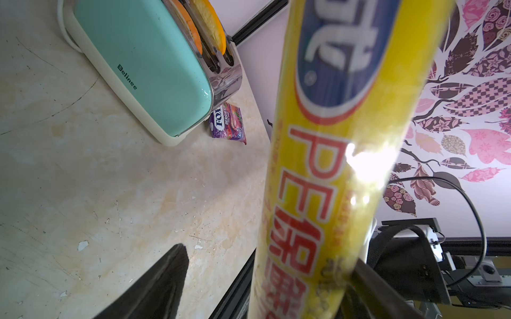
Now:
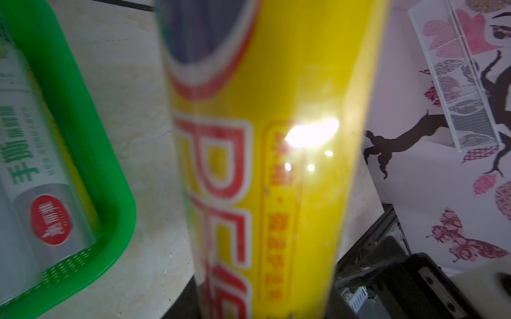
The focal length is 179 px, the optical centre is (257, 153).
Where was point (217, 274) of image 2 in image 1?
moved
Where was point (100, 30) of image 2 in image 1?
out of view
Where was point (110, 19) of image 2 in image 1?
out of view
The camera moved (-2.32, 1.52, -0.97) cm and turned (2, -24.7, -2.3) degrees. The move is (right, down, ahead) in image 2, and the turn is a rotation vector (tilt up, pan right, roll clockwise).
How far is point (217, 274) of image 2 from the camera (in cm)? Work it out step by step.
Match in image 1: it moved, so can't triangulate
Estimated depth ≈ 5.8 cm
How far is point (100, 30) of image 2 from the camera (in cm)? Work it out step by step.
Match in image 1: out of view, so can't triangulate
Estimated depth ≈ 33.8 cm
